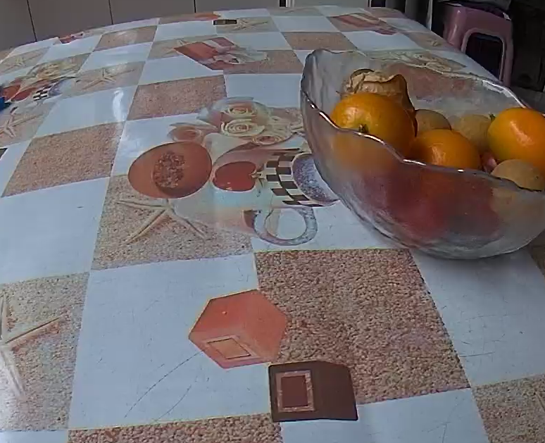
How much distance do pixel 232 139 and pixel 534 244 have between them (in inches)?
6.45

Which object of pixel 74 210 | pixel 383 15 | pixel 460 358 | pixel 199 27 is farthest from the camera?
pixel 383 15

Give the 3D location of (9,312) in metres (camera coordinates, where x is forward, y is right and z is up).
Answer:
(0.143, -0.101, -0.029)

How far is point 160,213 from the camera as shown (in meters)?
0.186

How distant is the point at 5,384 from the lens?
0.119m

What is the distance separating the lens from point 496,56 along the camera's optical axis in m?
1.462

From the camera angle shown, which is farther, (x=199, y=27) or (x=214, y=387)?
(x=199, y=27)

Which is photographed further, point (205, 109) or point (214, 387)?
point (205, 109)

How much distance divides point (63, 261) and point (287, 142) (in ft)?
0.430

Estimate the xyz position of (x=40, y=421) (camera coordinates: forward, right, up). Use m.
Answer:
(0.109, -0.072, -0.058)

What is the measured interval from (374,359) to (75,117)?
0.247 m

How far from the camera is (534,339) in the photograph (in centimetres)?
13.9

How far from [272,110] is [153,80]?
10.9cm

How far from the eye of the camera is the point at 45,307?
14.5cm

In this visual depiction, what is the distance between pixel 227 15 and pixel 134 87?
0.798ft

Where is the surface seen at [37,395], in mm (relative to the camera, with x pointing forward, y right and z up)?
(116, -76, -52)

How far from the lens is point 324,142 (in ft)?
0.524

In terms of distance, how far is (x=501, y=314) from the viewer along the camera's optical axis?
14.8 centimetres

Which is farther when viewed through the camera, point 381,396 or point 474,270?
point 474,270

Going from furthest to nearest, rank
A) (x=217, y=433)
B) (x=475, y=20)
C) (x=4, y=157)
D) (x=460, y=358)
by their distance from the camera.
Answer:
(x=475, y=20) → (x=4, y=157) → (x=460, y=358) → (x=217, y=433)

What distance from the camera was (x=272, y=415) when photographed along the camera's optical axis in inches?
4.55

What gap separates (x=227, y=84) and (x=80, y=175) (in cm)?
13.5

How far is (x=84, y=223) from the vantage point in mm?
183
